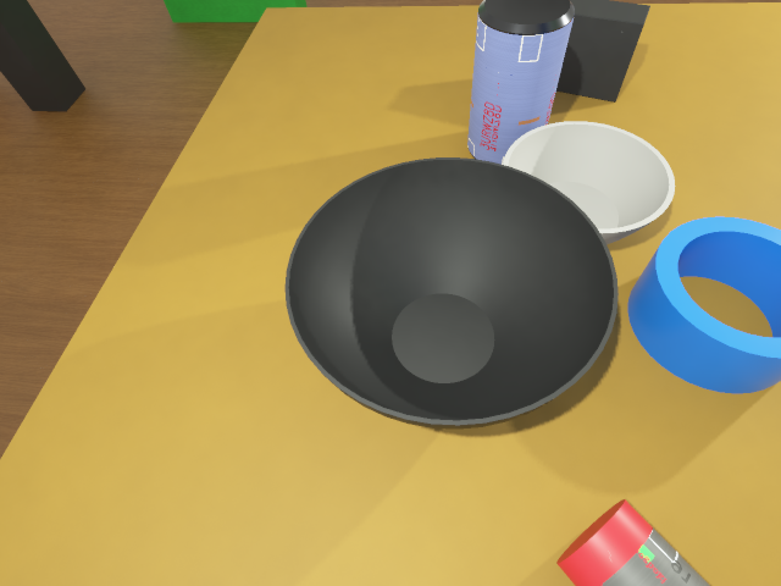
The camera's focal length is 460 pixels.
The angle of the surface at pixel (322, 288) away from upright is 29 deg.
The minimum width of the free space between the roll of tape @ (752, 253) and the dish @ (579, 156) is 0.5 in.
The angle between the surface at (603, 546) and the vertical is 72 deg.
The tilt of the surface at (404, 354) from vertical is 88 deg.
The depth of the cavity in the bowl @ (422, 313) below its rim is 3.1 in.
